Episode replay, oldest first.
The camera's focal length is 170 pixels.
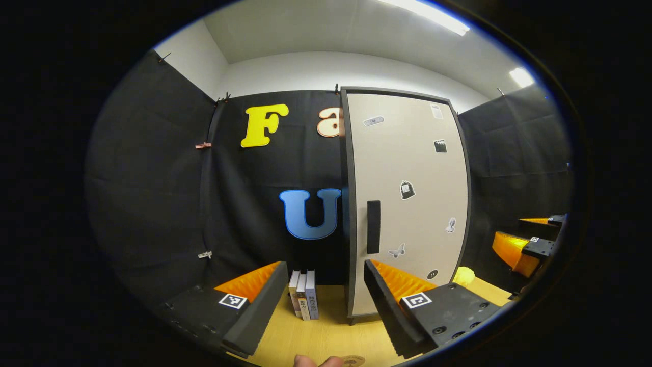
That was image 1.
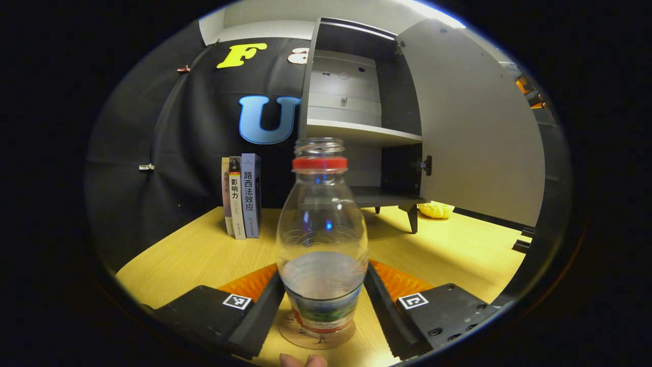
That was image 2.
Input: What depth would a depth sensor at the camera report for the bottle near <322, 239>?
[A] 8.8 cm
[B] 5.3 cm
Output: A
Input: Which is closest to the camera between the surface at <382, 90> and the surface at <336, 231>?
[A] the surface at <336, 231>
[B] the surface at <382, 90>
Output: A
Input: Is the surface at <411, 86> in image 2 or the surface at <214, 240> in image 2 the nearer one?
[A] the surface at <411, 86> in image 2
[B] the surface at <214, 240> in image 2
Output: B
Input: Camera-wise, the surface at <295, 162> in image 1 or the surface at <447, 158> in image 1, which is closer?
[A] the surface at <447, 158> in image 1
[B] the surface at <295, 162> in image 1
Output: A
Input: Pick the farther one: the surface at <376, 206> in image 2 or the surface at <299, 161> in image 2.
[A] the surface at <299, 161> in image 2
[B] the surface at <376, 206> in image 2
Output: B
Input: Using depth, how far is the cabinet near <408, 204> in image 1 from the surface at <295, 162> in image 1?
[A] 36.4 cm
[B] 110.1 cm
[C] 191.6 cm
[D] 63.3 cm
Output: D
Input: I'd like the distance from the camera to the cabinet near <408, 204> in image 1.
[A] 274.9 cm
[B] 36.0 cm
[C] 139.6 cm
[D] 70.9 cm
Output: B
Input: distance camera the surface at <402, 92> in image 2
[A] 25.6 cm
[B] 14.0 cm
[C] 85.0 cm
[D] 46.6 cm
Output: D
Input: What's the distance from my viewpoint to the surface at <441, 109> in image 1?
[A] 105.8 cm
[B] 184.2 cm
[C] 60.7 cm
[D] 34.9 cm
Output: D
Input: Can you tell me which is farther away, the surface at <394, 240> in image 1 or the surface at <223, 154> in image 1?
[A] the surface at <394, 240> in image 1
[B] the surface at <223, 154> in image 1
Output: B
